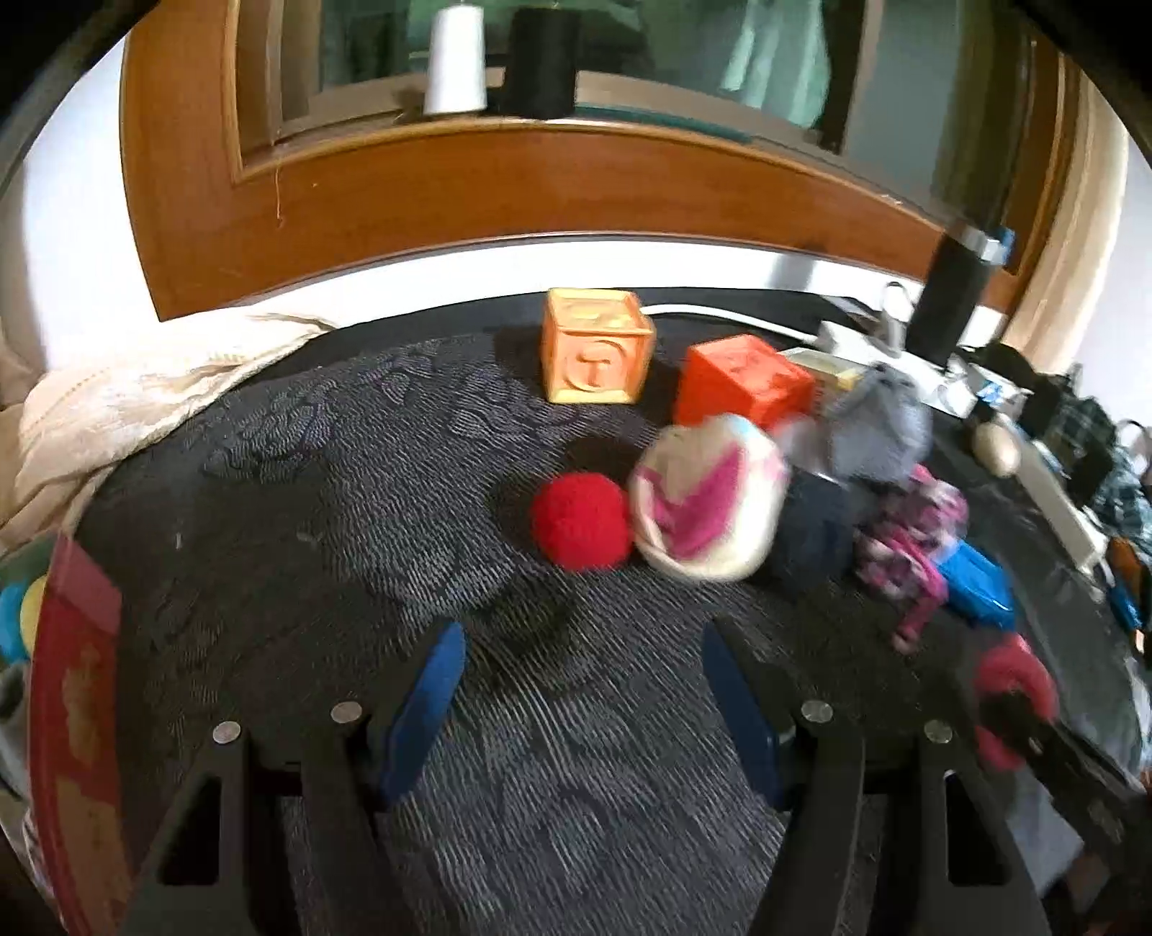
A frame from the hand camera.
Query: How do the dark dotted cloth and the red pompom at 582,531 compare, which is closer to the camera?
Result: The red pompom
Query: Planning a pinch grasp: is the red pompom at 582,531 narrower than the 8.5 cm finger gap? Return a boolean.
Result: True
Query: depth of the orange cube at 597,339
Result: 22.7 cm
